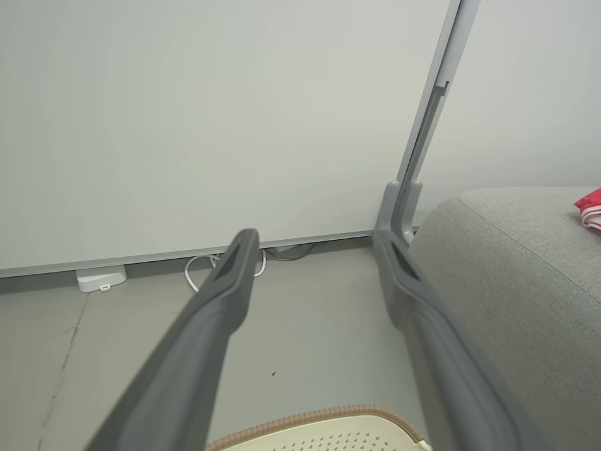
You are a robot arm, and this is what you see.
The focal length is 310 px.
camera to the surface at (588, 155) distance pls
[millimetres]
About 1013 mm.
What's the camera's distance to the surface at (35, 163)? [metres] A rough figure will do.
Close to 0.54 m.
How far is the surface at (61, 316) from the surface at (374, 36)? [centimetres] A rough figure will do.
I'd say 84 cm.
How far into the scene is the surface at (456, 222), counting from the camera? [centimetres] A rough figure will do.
Depth: 52 cm.
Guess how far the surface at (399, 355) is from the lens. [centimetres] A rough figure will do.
63 cm from the camera.
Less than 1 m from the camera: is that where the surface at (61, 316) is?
yes
